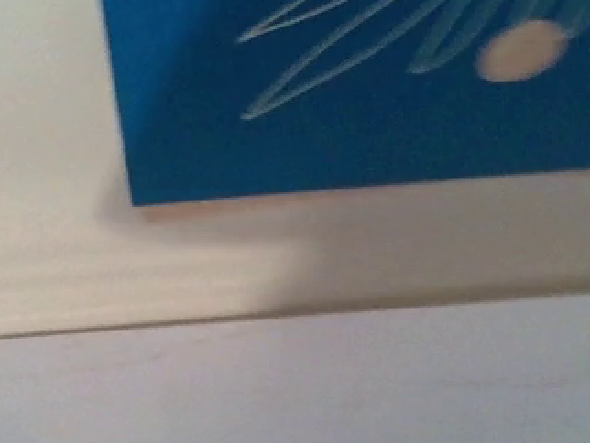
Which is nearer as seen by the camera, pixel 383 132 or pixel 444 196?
pixel 383 132

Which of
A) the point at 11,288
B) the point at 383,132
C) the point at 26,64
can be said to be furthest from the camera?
the point at 11,288

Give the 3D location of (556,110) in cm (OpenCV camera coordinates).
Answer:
(12.9, -5.4, 38.9)

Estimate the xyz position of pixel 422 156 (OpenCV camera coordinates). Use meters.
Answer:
(0.066, -0.033, 0.399)

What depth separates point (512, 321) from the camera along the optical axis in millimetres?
514

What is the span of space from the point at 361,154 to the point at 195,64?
10.9 centimetres

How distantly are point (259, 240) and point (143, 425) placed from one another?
0.456 feet

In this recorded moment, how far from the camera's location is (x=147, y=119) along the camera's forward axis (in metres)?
0.342

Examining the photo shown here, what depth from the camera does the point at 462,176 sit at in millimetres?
418

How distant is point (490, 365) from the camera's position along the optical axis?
0.492 metres

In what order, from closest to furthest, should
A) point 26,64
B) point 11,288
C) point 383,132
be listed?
point 26,64 → point 383,132 → point 11,288

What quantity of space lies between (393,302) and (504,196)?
0.117 metres

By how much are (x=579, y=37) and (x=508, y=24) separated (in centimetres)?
3.8

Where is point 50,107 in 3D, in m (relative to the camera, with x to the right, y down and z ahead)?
(-0.112, -0.053, 0.325)

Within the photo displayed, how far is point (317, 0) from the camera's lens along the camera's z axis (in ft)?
1.018

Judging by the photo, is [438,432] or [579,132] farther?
[438,432]

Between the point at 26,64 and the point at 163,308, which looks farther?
the point at 163,308

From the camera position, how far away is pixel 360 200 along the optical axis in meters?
0.418

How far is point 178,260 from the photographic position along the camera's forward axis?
0.435 m

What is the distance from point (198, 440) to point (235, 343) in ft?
0.240

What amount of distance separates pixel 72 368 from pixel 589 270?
1.172 ft

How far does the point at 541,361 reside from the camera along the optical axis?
0.497m

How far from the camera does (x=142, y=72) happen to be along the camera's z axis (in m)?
0.320
